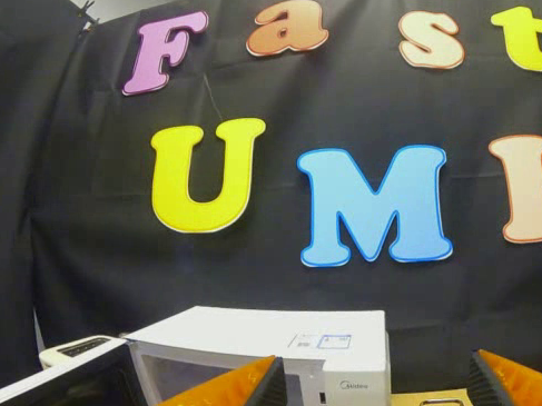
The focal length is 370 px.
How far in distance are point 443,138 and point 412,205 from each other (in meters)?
0.208

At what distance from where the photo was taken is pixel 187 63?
987 millimetres

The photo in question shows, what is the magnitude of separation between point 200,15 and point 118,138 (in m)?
0.507

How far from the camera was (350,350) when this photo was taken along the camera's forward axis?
0.454 m

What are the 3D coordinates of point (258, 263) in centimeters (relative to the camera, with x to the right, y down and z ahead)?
(-3.2, 15.9, 83.2)

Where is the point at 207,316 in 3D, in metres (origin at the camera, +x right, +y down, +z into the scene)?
(-0.140, 0.256, 0.691)

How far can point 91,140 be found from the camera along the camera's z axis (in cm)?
100.9

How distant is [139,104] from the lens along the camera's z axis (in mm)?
990

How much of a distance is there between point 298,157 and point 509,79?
0.620 meters

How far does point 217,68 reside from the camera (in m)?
0.962

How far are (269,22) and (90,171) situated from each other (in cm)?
72.2

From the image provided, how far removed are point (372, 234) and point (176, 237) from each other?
48.7 centimetres

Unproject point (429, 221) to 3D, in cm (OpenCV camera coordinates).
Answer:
(35.7, 4.9, 75.0)

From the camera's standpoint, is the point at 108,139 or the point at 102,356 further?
the point at 108,139

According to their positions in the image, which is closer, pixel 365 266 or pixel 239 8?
pixel 365 266

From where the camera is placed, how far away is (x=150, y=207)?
0.918 meters

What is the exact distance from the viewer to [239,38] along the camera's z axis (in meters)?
0.967

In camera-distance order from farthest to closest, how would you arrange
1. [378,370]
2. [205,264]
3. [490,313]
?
[205,264] > [490,313] > [378,370]

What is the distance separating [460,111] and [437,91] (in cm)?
8.4

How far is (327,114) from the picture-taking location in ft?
2.811

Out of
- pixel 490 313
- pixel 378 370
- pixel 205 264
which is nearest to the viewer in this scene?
pixel 378 370

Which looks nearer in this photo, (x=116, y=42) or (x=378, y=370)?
(x=378, y=370)

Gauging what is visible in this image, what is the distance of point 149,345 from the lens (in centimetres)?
48.7
